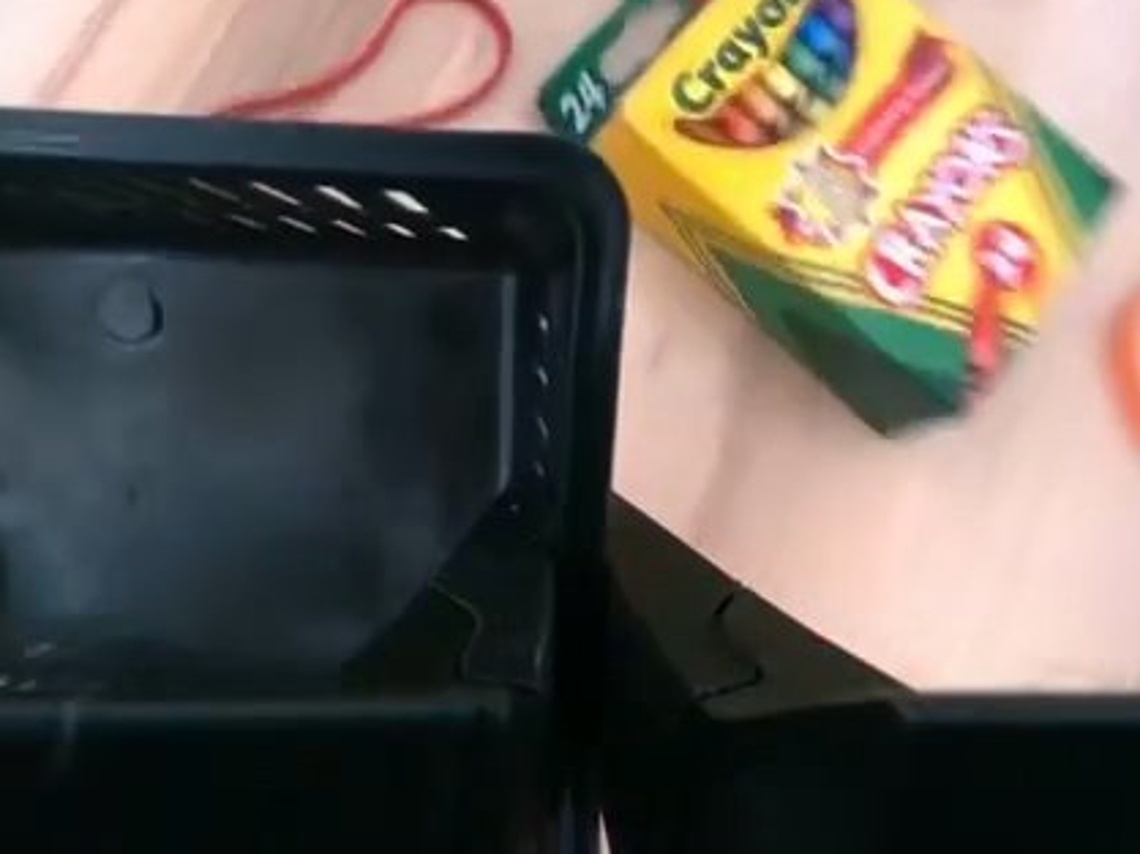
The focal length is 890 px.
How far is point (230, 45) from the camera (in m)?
0.195
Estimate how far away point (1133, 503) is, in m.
0.213
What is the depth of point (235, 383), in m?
0.154
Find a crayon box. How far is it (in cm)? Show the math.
Location: (874, 195)
Opposite edges: (683, 28), (1030, 336)
Size in the image = √((1030 - 683)² + (336 - 28)²) = 464 px
Physical size ≈ 9.7 cm
Depth = focal length × physical size / size in the image = 890 × 9.7 / 464 = 18.6 cm
